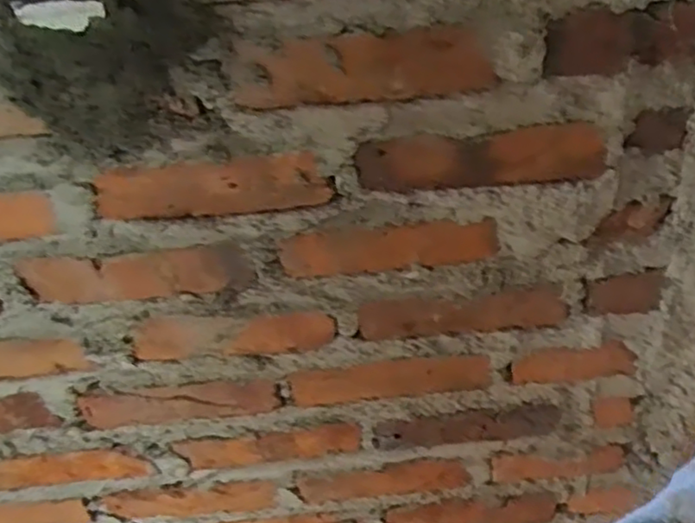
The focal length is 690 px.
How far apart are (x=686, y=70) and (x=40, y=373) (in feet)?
2.112

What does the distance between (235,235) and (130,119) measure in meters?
0.126

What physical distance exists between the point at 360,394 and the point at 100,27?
1.350 ft

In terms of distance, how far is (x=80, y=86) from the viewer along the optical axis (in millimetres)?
527

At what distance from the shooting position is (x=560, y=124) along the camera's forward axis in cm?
55.0

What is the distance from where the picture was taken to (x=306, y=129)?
550mm

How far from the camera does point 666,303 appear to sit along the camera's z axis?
640mm

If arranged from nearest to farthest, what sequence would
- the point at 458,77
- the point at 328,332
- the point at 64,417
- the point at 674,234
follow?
the point at 458,77 → the point at 674,234 → the point at 328,332 → the point at 64,417

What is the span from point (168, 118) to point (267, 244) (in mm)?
133

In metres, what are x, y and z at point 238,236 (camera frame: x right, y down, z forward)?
(-0.093, -0.021, 0.614)

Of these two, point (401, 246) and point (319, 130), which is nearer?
point (319, 130)

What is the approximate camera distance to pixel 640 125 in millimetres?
553

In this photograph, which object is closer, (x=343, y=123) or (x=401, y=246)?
(x=343, y=123)

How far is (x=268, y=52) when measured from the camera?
1.689 ft

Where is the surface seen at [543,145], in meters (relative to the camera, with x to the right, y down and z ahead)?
(0.161, -0.095, 0.562)

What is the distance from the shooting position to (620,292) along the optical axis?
64.2cm

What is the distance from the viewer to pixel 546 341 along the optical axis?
26.64 inches

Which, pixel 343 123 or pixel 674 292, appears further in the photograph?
pixel 674 292

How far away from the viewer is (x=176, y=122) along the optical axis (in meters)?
0.552

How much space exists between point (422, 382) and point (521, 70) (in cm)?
32.9

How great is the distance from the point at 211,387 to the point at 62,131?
0.292 m

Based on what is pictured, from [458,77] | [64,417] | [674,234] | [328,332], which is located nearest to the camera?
[458,77]

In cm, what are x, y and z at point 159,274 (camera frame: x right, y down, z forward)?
(-16.5, 1.2, 63.0)
